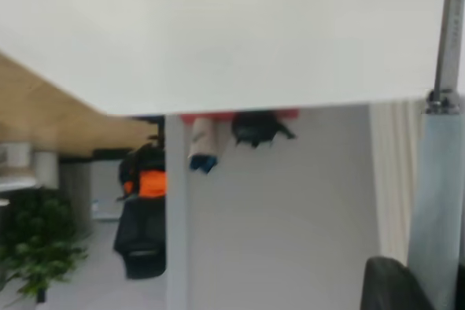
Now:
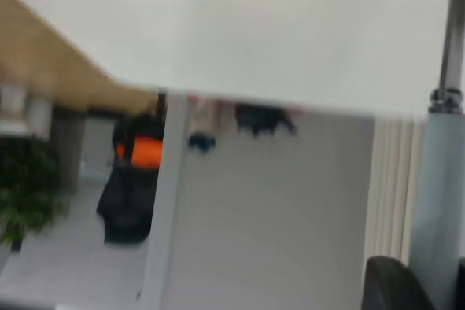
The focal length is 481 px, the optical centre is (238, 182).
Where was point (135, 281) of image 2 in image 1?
out of view
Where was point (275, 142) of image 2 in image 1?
[275, 149]
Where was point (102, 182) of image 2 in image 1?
[116, 221]
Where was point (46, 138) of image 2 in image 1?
[56, 187]
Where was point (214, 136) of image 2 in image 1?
[214, 155]
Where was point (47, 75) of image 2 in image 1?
[47, 125]
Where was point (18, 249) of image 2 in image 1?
[43, 300]
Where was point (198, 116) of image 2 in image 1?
[196, 138]
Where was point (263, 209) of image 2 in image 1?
[274, 219]
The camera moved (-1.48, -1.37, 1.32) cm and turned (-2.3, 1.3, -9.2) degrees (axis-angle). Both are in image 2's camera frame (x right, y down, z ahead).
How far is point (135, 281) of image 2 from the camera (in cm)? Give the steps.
In image 1: out of view, so can't triangulate
Depth ≈ 478.6 cm
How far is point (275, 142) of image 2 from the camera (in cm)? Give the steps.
In image 1: (275, 149)
Lens distortion: small
Without the rotation = (275, 149) rotated by (2.3, -1.3, 9.2) degrees = (271, 135)
Disparity in y = 135 − 142 = -7 px, too small to triangulate
Depth ≈ 145.7 cm
